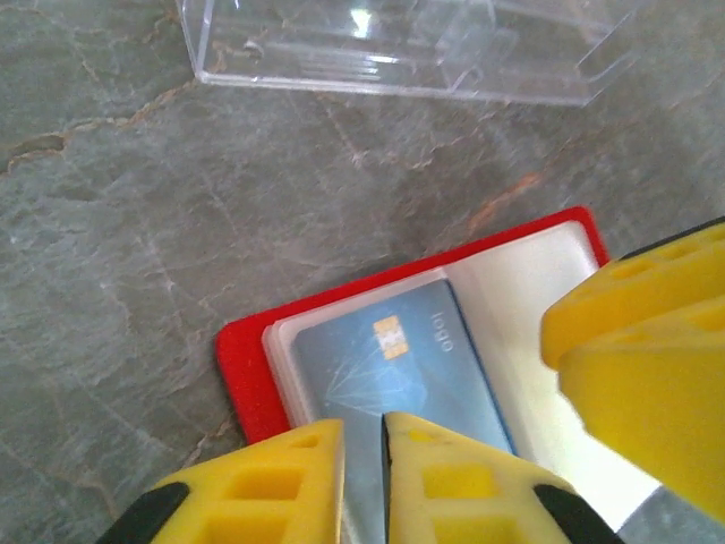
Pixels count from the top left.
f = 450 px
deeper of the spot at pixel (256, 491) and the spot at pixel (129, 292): the spot at pixel (129, 292)
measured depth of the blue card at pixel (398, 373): 122 mm
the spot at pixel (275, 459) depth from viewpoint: 72 mm
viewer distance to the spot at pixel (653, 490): 163 mm
